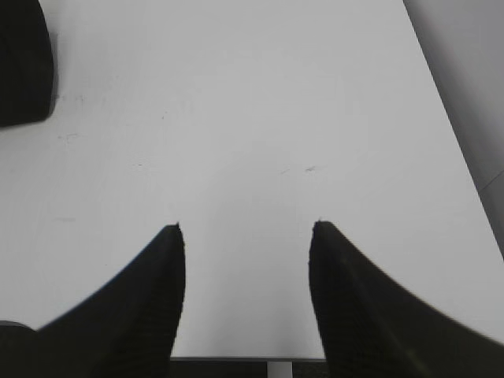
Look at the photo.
1. Ignoring left-right and up-down, how far ahead of the fingers along the tool axis is the bag at (24, 66) in cm?
29.2 centimeters.
2. How far must the end effector travel sideways and vertically to aim directly at the bag at (24, 66) in cm?
Left by 21.3 centimeters, then up by 1.3 centimeters.
